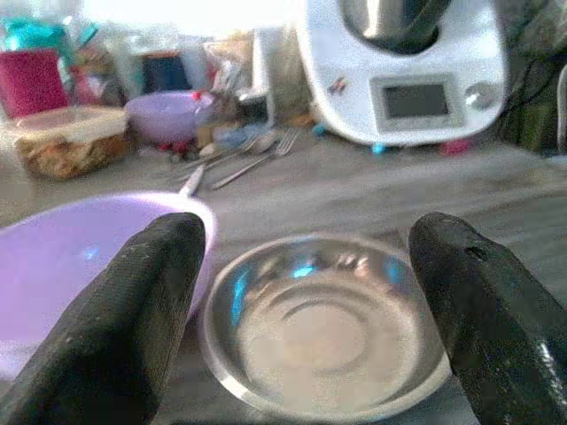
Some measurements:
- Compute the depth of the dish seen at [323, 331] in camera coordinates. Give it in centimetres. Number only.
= 21.4
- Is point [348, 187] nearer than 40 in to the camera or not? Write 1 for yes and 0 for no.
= 1
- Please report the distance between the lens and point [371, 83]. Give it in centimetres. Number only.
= 50.2
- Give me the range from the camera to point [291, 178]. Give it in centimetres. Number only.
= 44.0
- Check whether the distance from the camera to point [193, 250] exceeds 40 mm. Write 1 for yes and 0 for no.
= 1
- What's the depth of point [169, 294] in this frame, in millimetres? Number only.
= 74
